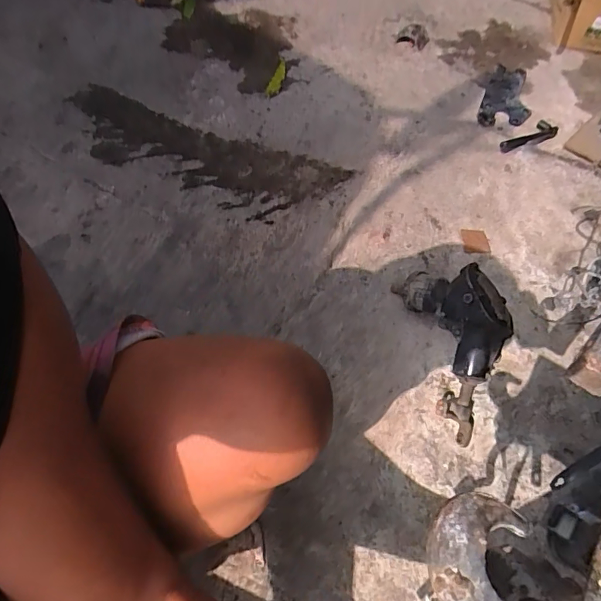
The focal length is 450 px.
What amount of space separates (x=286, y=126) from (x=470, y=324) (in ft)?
2.094

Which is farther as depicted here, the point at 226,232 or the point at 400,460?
the point at 226,232

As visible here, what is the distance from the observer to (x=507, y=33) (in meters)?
1.308

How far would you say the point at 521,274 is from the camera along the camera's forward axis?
2.675 feet

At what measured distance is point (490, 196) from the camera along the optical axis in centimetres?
91.4

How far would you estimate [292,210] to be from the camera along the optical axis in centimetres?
89.1

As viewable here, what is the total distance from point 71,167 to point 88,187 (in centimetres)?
7.8

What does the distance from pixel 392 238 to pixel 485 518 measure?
645 mm

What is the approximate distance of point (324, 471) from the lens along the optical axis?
0.617 m

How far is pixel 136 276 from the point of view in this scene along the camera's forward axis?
0.793m

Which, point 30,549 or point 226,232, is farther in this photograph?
point 226,232

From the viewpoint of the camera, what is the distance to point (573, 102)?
1.173 metres

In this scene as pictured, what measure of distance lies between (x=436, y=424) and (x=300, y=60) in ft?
3.118

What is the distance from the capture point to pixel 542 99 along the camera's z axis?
3.807 ft

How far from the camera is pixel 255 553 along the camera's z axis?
0.584 m

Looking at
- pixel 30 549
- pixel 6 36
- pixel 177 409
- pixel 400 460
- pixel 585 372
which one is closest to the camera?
pixel 30 549

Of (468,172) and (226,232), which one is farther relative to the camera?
(468,172)

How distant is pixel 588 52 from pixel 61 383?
1.607m

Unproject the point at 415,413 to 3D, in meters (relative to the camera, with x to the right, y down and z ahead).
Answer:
(0.172, 0.168, 0.673)

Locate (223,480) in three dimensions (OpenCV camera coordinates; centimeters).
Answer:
(-5.0, 11.7, 29.4)

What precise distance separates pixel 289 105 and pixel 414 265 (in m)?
0.524

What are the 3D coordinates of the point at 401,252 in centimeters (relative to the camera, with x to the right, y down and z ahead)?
(18.2, -8.6, 81.2)

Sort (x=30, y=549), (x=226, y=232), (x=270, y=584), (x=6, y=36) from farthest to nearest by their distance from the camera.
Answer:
(x=6, y=36), (x=226, y=232), (x=270, y=584), (x=30, y=549)
